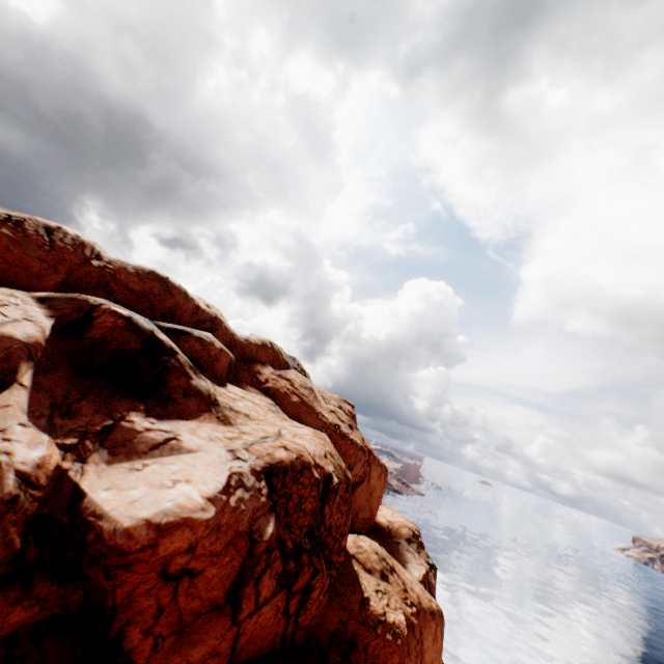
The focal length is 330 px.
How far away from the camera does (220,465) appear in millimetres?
15461

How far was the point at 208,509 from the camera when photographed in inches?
489

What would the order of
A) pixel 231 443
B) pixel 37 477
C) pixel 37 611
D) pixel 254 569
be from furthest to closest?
pixel 231 443 → pixel 254 569 → pixel 37 477 → pixel 37 611

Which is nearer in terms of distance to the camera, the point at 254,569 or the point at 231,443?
the point at 254,569

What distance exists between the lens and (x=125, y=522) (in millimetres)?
10898

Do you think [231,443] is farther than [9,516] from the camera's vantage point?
Yes

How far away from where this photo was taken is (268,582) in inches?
556

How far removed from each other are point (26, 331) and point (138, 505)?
970 centimetres

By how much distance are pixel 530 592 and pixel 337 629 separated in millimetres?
88827

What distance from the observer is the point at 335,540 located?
1962 centimetres

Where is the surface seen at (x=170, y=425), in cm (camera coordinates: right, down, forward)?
(-822, 478, 1691)

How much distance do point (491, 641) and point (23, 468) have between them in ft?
229

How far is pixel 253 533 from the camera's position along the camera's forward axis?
1427 cm

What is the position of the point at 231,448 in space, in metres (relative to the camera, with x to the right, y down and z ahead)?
(-5.24, 6.11, 17.39)

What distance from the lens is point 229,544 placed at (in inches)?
530

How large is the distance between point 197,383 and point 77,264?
12.1 m

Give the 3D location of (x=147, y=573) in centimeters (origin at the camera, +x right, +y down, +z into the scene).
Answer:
(-606, 794, 1093)

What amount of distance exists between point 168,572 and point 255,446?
7327 millimetres

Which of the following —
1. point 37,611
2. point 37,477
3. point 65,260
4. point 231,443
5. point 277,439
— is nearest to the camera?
point 37,611

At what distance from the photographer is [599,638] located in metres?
65.6

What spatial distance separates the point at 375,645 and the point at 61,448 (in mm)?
19086

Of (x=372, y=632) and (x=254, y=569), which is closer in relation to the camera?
(x=254, y=569)

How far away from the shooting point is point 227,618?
1273 centimetres
